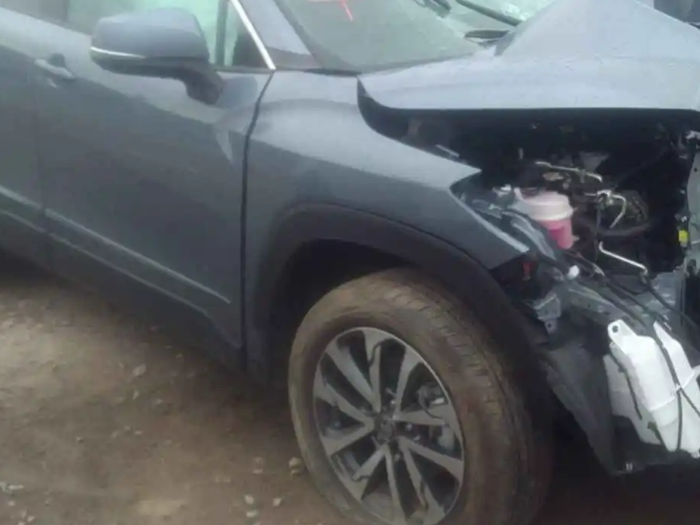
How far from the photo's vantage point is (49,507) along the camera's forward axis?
11.9 ft

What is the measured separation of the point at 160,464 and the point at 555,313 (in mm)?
1668

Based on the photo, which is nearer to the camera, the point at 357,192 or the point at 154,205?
the point at 357,192

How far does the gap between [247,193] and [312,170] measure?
0.28m

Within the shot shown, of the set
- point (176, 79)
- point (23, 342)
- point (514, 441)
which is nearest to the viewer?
point (514, 441)

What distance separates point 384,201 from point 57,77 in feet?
5.29

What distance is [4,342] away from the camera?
16.0ft

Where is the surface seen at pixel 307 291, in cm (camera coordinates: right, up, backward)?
(-13, -9, -348)

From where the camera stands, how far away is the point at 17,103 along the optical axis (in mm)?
4264

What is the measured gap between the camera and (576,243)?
2.91m

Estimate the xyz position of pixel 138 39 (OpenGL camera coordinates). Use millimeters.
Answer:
(-597, 632, -3243)

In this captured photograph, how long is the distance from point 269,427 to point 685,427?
1764 millimetres

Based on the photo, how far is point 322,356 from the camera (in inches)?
131

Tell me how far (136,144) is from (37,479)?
1145 millimetres

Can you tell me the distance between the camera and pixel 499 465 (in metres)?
2.91

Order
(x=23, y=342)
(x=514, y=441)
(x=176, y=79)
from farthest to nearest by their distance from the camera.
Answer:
(x=23, y=342) → (x=176, y=79) → (x=514, y=441)

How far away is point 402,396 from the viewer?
3.13 metres

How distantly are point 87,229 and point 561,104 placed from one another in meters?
1.95

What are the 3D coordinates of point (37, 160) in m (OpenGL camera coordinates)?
(-1.14, 0.38, -4.23)

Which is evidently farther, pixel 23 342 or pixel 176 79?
pixel 23 342

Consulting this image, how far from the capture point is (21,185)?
4.39m

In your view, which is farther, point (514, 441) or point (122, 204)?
point (122, 204)

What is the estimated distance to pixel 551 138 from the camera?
121 inches
